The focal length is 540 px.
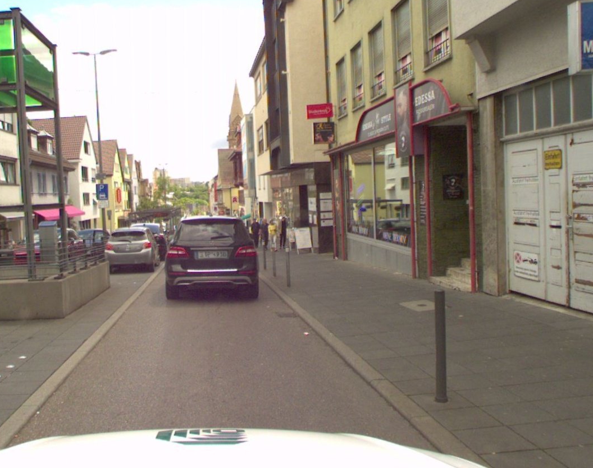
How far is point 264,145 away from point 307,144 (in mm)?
8991

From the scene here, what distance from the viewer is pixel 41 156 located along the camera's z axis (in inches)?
1513

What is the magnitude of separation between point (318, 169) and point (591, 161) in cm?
1519

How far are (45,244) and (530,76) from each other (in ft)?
35.3

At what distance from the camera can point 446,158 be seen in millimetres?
11580

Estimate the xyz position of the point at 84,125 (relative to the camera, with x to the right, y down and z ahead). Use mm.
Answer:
(-22152, -11132, 53227)

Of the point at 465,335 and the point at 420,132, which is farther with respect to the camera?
the point at 420,132

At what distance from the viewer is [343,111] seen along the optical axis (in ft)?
59.0

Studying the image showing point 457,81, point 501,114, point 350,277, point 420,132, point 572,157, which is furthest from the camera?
point 350,277

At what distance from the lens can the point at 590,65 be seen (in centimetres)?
615

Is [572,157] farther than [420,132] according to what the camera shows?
No

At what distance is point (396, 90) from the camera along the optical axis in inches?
478

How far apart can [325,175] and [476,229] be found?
12.7 meters

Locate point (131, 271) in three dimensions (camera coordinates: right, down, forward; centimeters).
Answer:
(-557, 122, 1739)

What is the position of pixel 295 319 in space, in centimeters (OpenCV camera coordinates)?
(-10, 132, 879)

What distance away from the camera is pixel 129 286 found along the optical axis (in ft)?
42.6

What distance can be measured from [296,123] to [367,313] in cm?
1462

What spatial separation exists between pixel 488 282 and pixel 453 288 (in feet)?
3.37

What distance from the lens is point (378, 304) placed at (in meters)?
9.49

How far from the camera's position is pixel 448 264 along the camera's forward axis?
11755mm

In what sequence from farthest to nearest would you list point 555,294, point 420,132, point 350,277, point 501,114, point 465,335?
point 350,277
point 420,132
point 501,114
point 555,294
point 465,335

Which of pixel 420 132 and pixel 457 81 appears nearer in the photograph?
pixel 457 81

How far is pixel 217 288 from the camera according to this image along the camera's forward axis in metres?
12.7
